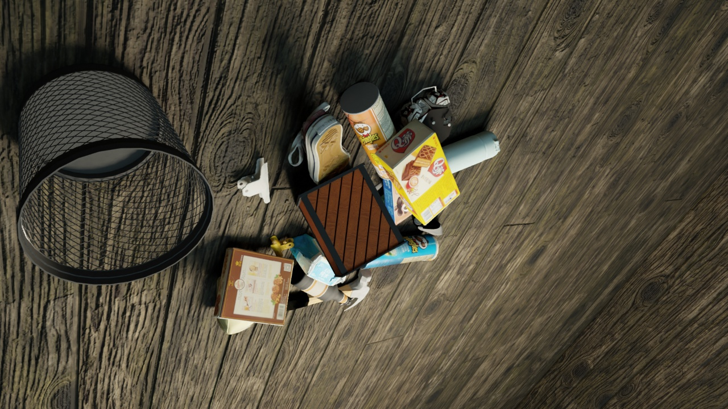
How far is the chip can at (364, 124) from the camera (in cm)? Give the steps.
Opposite edges: (342, 94), (388, 178)
True size across the line of sight ~ 18.9 cm
Size in pixels = sqrt((388 - 342)**2 + (178 - 94)**2) = 96 px
Focal length ~ 520 px
Depth = focal length * true size / size in pixels = 520 * 18.9 / 96 = 102.4 cm
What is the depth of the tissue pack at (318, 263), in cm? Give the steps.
Opposite edges: (295, 237), (334, 285)
True size across the line of sight ~ 14.2 cm
Size in pixels = sqrt((334 - 295)**2 + (285 - 237)**2) = 62 px
Depth = focal length * true size / size in pixels = 520 * 14.2 / 62 = 119.1 cm
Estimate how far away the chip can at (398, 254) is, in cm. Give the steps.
Opposite edges: (366, 264), (437, 255)
True size across the line of sight ~ 18.4 cm
Size in pixels = sqrt((437 - 366)**2 + (264 - 255)**2) = 72 px
Depth = focal length * true size / size in pixels = 520 * 18.4 / 72 = 132.9 cm
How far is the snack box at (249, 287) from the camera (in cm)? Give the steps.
Opposite edges: (259, 253), (248, 321)
True size across the line of sight ~ 14.5 cm
Size in pixels = sqrt((259 - 248)**2 + (321 - 253)**2) = 69 px
Depth = focal length * true size / size in pixels = 520 * 14.5 / 69 = 109.3 cm
